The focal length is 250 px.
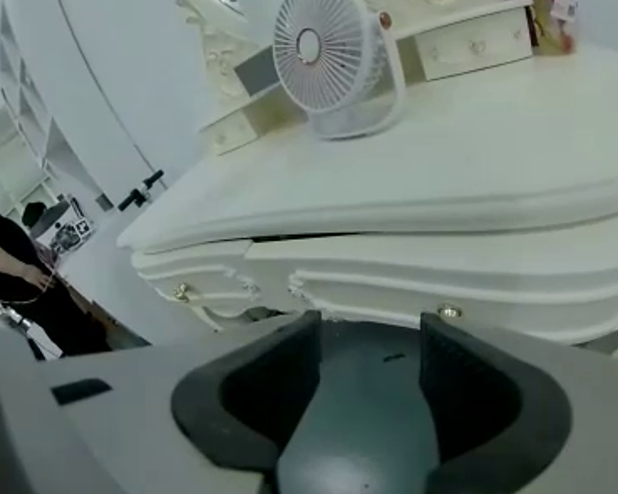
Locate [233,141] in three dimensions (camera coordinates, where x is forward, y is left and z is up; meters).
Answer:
(0.581, 0.191, 0.247)

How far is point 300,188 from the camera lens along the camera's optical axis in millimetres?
252

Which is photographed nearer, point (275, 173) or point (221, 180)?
point (275, 173)

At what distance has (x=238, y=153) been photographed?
0.549 metres

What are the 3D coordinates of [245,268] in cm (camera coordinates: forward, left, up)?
(31.9, 7.8, -2.7)

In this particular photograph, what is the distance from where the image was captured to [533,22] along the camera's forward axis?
0.170 m

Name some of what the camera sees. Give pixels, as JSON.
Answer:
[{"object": "small gold knob", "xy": [449, 310]}]

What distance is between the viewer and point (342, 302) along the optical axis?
266 mm

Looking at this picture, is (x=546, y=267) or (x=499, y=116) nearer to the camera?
(x=546, y=267)

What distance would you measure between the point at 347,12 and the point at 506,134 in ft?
0.606

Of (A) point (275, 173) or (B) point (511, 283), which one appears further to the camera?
(A) point (275, 173)

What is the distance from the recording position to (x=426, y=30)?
0.250 meters

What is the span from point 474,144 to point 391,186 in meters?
0.078

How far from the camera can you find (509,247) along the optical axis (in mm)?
128

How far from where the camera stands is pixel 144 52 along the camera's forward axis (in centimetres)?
64.2

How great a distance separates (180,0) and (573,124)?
2.698ft

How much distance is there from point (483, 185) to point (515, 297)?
0.077 m

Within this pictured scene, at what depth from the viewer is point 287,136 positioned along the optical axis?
1.471ft
